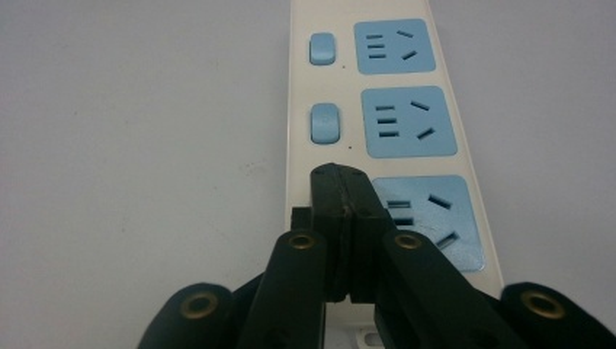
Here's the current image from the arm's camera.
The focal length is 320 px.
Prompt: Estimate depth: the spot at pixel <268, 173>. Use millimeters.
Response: I'd estimate 154 mm.

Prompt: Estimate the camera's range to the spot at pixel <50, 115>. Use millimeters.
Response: Depth: 182 mm.

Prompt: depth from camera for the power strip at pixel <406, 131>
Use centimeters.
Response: I'd estimate 12 cm.

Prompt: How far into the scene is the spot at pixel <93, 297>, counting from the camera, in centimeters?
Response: Somewhere near 13 cm.

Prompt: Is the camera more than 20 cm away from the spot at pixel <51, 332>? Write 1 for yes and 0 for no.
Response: 0

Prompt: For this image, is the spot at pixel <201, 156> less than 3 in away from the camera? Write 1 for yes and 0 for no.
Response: 0

